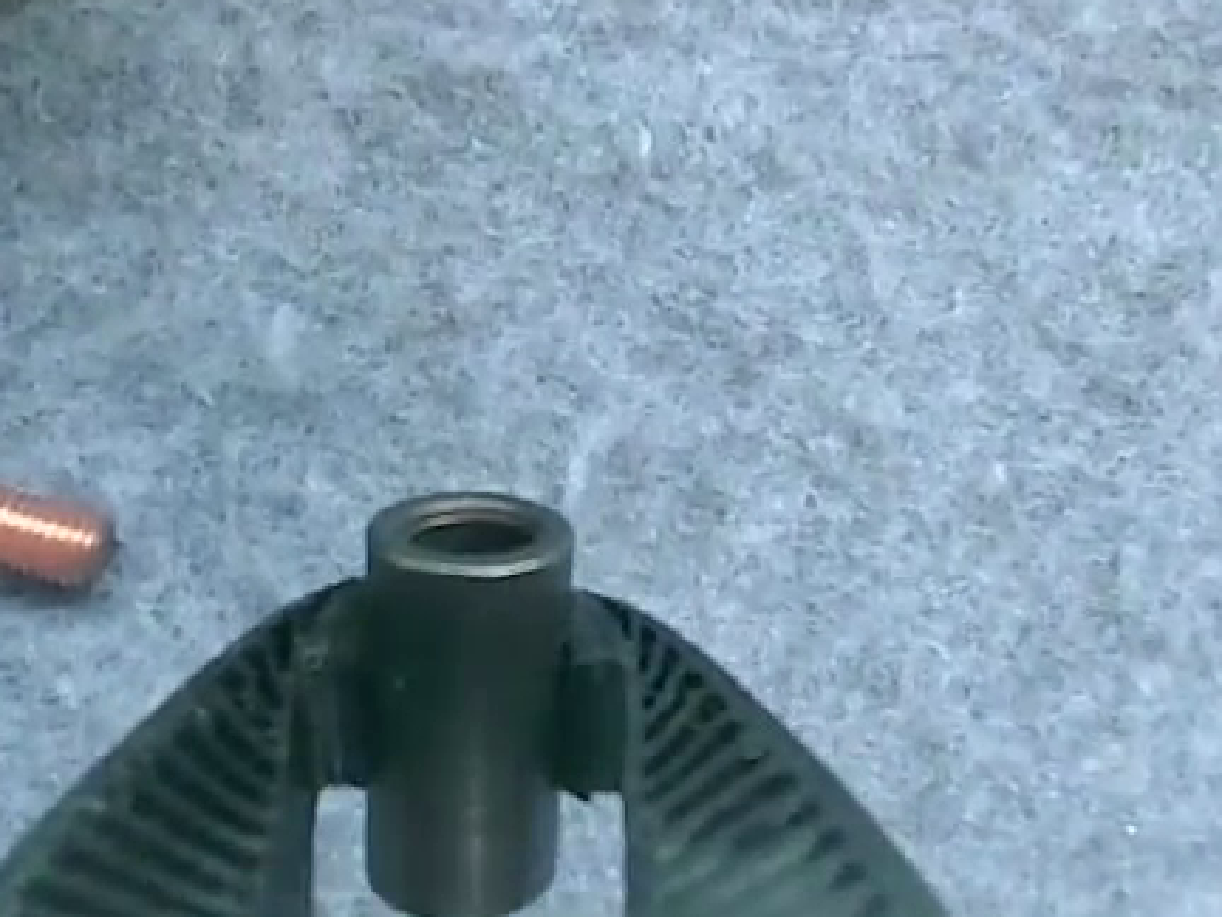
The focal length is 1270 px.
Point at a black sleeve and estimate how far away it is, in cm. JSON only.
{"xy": [465, 802], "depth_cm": 11.8}
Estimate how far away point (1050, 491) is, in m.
0.164
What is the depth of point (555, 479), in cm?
16.4
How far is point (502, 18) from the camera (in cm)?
17.6
